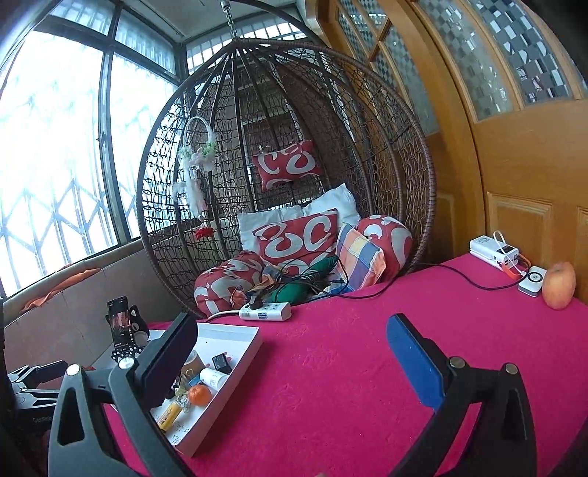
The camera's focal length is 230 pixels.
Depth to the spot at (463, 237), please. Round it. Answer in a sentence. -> The spot at (463, 237) appears at a camera distance of 23 inches.
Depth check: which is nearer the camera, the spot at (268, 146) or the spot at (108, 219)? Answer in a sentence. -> Between the spot at (268, 146) and the spot at (108, 219), the one more in the foreground is the spot at (108, 219).
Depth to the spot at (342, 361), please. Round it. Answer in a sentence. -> The range from the camera to the spot at (342, 361) is 13 inches.
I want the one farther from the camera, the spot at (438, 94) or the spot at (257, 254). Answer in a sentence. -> Checking the spot at (438, 94) against the spot at (257, 254), the farther from the camera turns out to be the spot at (257, 254).
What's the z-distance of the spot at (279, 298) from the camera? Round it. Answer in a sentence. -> The camera sees the spot at (279, 298) at a depth of 26 inches.
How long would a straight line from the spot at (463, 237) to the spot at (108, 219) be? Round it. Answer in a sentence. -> The estimated distance from the spot at (108, 219) to the spot at (463, 237) is 55 inches.
